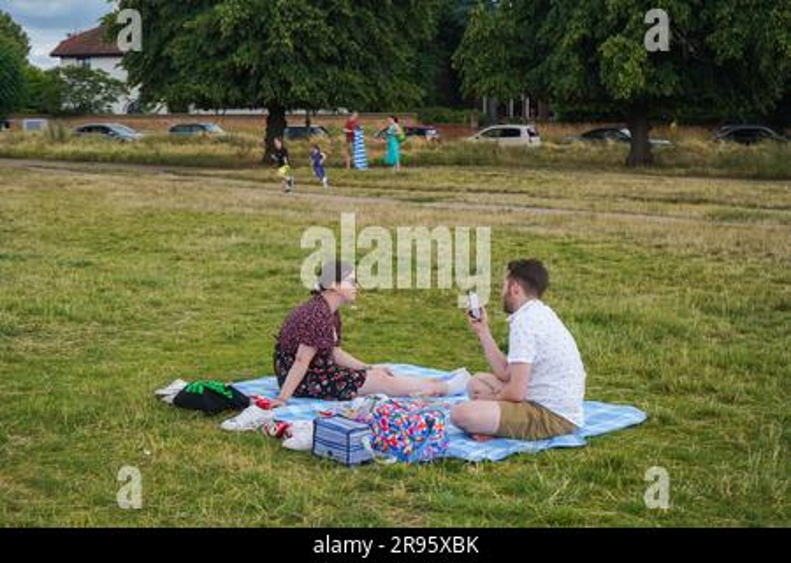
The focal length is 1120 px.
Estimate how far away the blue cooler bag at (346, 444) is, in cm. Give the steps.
Edge pixels: (311, 451), (373, 451)
Real size ≈ 35.7 cm
Size in pixels = 373 - 311 = 62 px
Distance from the camera = focal length × real size / size in pixels = 1120 × 35.7 / 62 = 644.9 cm
